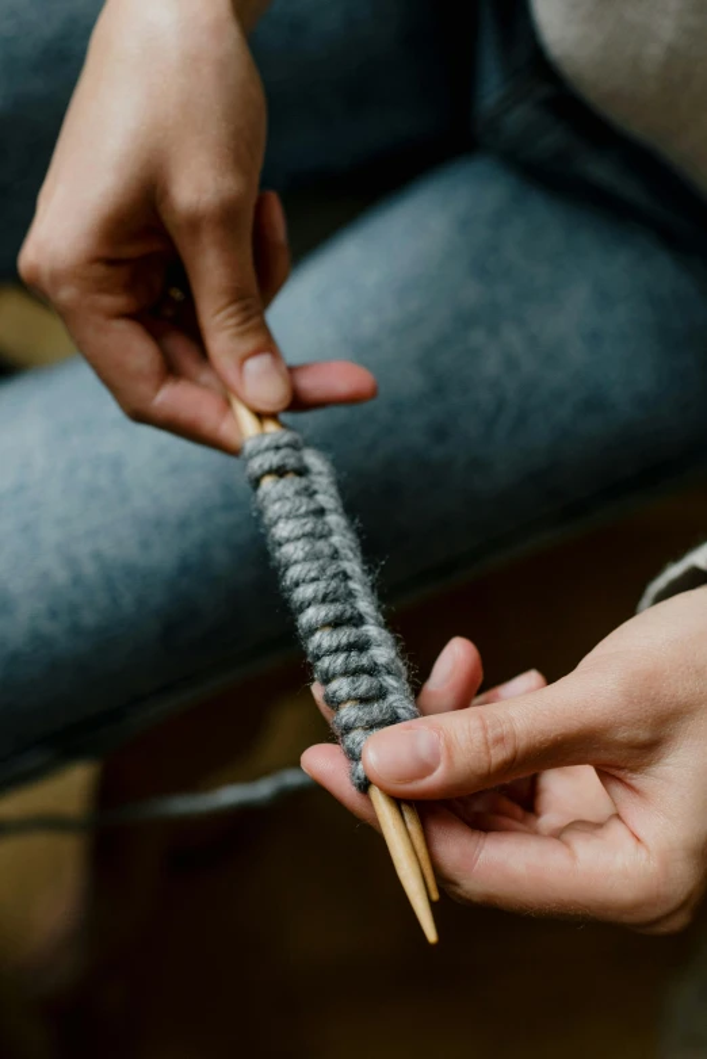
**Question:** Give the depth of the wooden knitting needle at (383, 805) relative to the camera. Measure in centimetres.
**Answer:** 27.9 centimetres

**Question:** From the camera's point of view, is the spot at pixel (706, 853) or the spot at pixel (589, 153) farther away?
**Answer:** the spot at pixel (589, 153)

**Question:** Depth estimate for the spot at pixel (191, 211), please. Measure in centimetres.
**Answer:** 31.5 centimetres

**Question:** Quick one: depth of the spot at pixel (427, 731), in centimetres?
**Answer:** 26.6 centimetres

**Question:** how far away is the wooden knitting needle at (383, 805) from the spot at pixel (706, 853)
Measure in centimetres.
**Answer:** 7.7 centimetres

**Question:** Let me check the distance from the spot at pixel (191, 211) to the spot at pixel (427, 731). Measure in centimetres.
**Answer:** 14.9 centimetres

